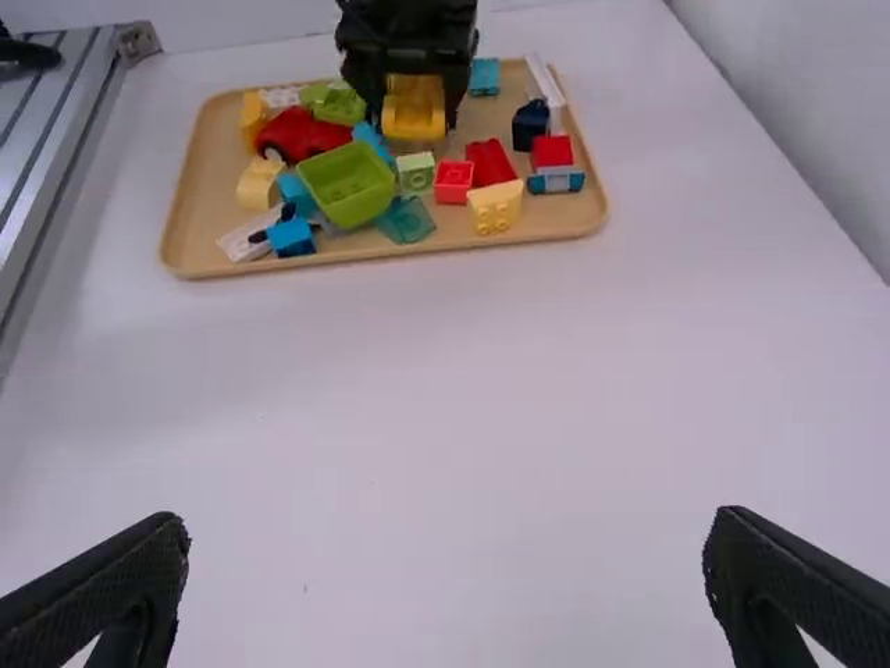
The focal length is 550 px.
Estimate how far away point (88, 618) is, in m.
0.07
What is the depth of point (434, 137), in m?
0.47
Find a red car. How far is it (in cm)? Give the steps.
Location: (292, 138)
Edge pixels: (256, 150), (326, 122)
Apparent span = √((326 - 256)² + (150 - 122)²) = 75 px
True span ≈ 7.1 cm
Distance from the camera = focal length · true span / apparent span = 550 · 7.1 / 75 = 52.1 cm
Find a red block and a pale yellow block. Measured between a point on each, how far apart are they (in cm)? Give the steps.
Red block: pixel (492, 167), depth ≈ 47.0 cm
Pale yellow block: pixel (495, 205), depth ≈ 43.5 cm
Gap across the image ≈ 4.1 cm
Depth gap = 47.0 - 43.5 = 3.5 cm
Straight-line distance = √(gap across the image² + depth gap²) = √(4.1² + 3.5²) = 5.4 cm
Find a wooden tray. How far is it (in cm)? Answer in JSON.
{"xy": [205, 209], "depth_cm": 49.4}
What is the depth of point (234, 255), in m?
0.44
